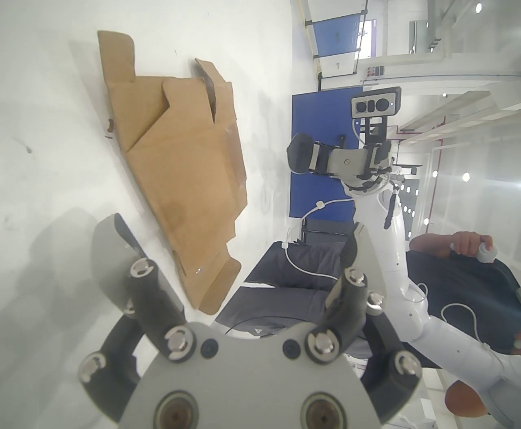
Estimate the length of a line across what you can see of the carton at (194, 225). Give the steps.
Physical span ≈ 21.6 cm
Edges: (167, 77), (211, 314)
Span in the image = √((211 - 167)² + (314 - 77)²) = 241 px
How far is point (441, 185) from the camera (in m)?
5.362
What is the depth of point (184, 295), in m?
0.184
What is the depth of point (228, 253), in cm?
25.0
